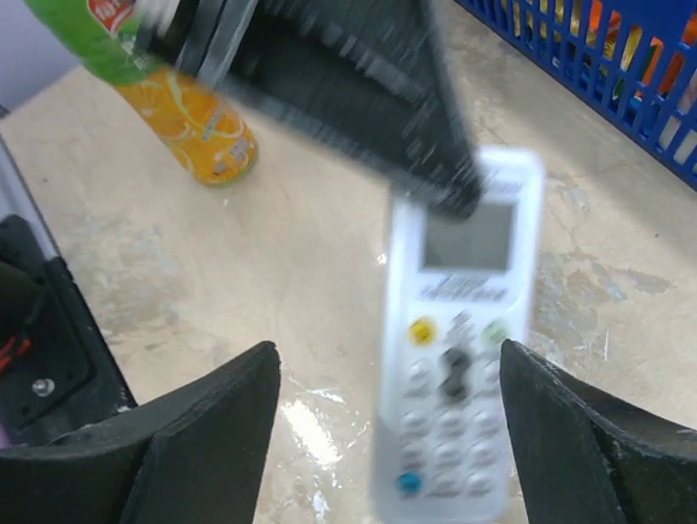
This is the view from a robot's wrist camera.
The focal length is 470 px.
1. Trimming the picture from its left side, which would disappear sooner: the green label seen at (97, 29) or the remote control seen at (461, 276)?
The green label
2. To correct an aim that landed on the green label seen at (97, 29) when the remote control seen at (461, 276) was the target, which way in the image should it move, left or right?
Right
3. To bring the camera into contact with one of the green label seen at (97, 29) or the remote control seen at (461, 276), which needs more travel?
The green label
